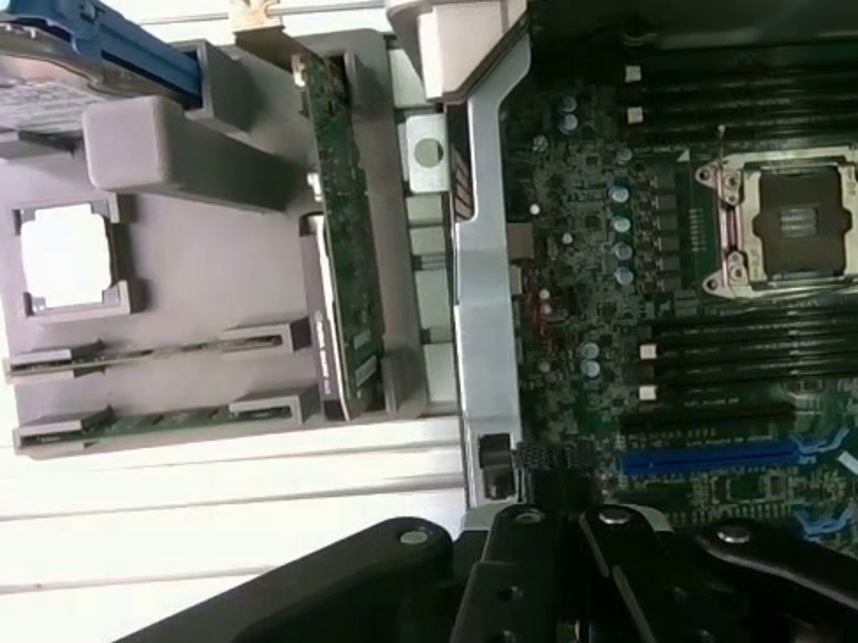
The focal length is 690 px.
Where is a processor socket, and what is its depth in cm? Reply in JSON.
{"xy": [802, 208], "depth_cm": 35.1}
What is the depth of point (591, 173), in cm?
35.2
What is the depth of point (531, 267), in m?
0.350
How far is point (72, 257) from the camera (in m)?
0.348
